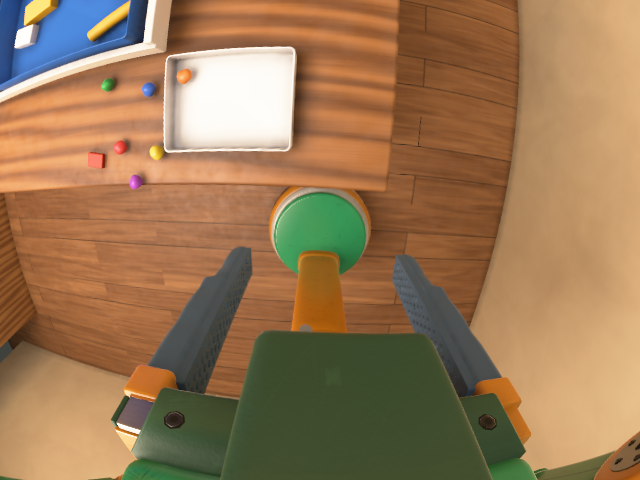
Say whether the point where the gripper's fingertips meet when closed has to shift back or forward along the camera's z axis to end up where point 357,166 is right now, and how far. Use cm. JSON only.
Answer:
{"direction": "forward", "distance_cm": 32.9}

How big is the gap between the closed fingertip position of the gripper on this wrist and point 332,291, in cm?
72.2

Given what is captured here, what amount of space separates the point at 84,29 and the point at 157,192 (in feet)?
3.171

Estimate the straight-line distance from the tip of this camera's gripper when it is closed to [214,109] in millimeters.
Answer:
413

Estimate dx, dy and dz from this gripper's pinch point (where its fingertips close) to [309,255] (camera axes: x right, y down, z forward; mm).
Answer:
(-41, 44, 941)

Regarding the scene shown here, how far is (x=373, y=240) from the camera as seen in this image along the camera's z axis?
1341 millimetres

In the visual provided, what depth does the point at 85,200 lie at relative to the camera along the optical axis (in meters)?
1.248

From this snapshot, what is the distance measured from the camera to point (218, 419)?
0.051m

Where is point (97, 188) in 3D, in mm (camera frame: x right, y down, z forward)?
(-1144, -265, 1228)

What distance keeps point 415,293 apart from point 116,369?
2.376 meters

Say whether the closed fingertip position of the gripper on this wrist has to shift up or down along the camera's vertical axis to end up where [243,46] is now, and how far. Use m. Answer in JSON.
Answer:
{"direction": "up", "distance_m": 0.338}

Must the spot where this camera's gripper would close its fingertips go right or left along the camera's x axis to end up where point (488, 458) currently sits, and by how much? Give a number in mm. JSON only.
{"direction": "right", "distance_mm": 32}

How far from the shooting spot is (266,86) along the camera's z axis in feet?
1.455

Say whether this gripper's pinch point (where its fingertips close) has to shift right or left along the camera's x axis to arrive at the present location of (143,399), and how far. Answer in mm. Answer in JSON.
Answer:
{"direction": "left", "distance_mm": 47}

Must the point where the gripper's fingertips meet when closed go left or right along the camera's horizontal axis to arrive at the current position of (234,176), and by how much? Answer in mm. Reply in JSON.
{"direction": "left", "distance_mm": 151}

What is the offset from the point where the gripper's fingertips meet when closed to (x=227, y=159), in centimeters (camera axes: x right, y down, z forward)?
(-16.2, -15.3, 32.2)

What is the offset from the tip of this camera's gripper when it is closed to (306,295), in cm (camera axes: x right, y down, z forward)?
(-4.1, 14.5, 67.9)

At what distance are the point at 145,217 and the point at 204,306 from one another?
4.727 ft

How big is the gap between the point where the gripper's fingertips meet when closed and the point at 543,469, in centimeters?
30.1

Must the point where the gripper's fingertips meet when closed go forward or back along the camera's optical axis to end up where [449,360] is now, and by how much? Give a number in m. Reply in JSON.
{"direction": "back", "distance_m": 0.080}
